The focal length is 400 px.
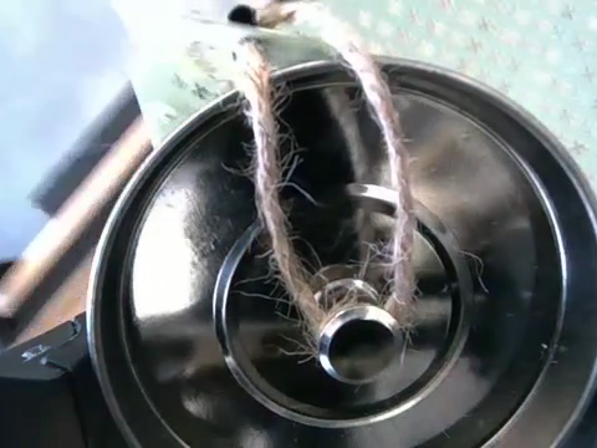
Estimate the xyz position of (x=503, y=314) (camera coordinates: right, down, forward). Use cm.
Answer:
(4.0, 1.8, 8.1)

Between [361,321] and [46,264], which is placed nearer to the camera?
[361,321]

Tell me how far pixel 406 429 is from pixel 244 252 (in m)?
0.05

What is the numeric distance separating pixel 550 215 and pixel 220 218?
5.9 centimetres

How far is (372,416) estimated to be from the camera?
3.11 inches

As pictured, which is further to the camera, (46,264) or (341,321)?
(46,264)

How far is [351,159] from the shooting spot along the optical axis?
0.251 feet

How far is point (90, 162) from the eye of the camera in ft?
1.22

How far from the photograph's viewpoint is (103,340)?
66 mm

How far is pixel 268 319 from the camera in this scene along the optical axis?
7.8 cm

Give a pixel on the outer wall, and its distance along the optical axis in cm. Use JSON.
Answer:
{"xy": [112, 361], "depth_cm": 6.6}

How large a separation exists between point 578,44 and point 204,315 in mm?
409

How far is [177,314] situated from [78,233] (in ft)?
1.04

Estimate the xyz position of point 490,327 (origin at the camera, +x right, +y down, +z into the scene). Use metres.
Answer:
(0.038, 0.021, 0.081)

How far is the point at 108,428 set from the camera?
6.5cm

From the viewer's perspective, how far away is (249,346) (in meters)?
0.08

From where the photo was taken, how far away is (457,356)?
0.08m
